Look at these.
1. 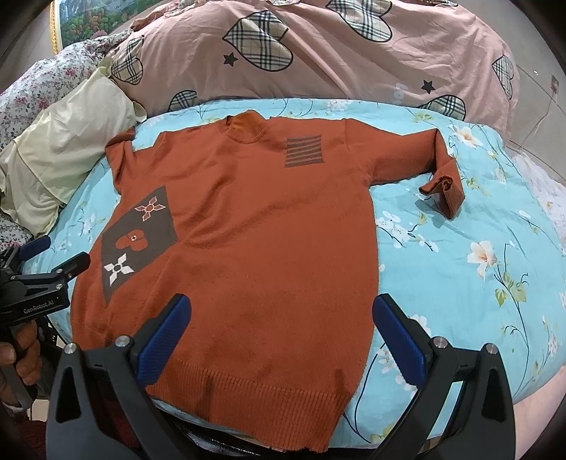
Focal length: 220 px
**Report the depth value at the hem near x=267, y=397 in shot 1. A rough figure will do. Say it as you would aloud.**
Fifteen centimetres

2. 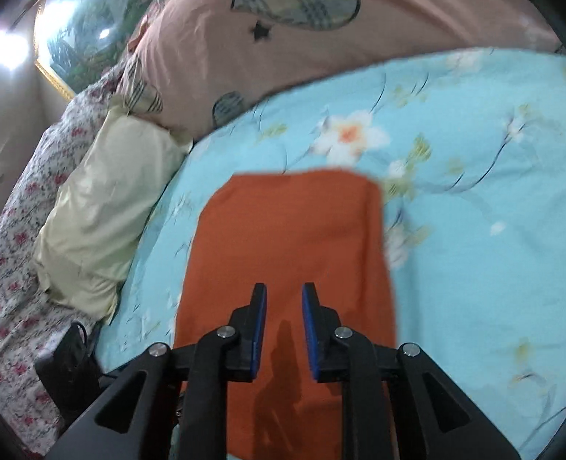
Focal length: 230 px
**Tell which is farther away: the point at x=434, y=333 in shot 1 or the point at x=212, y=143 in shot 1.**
The point at x=212, y=143 in shot 1

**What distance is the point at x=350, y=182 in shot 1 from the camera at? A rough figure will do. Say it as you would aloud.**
Thirty-one centimetres

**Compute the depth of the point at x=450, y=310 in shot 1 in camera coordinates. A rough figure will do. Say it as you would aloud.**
Seventeen centimetres

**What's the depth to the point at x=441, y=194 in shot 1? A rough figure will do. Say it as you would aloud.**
Twenty-eight centimetres

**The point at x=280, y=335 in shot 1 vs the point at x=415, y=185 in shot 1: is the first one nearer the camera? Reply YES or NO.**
YES

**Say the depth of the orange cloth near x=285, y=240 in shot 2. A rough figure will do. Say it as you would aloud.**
Twenty centimetres

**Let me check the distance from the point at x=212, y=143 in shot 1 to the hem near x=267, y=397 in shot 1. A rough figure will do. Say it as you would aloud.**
Forty-six centimetres

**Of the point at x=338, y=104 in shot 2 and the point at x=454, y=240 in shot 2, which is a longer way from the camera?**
The point at x=338, y=104 in shot 2

